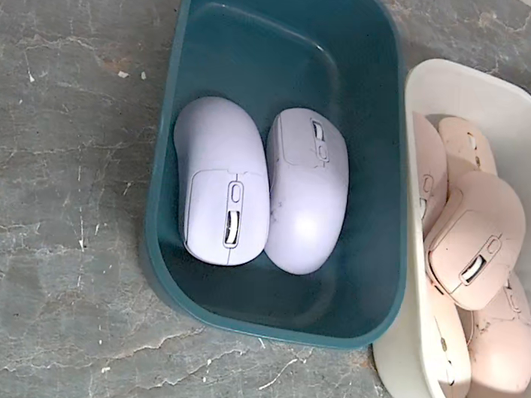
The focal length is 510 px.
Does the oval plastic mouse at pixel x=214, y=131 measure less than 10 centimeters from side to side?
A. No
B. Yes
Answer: B.
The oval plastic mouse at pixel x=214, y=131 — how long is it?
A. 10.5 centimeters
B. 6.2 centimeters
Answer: A.
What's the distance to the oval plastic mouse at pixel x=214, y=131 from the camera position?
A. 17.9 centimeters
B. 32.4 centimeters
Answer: B.
